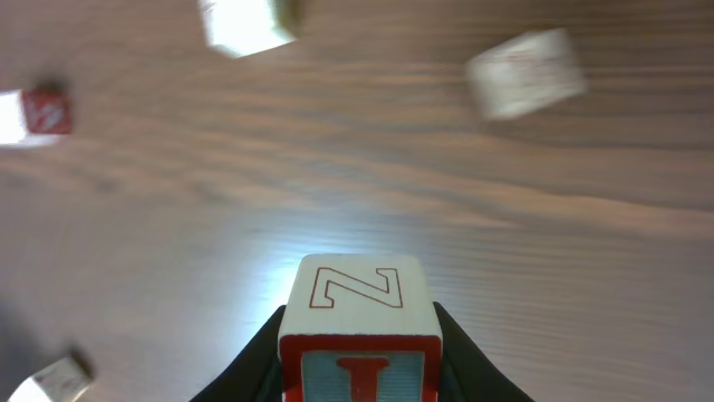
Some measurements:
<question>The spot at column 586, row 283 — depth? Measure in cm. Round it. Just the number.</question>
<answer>20</answer>
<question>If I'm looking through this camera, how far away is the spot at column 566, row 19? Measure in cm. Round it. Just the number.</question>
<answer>18</answer>
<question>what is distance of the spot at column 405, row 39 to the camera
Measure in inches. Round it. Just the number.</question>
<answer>8</answer>
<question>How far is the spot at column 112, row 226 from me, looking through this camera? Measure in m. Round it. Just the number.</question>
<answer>0.26</answer>
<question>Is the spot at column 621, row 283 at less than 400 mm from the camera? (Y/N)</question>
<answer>Y</answer>
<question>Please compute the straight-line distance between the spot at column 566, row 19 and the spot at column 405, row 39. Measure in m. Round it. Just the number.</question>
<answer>0.08</answer>
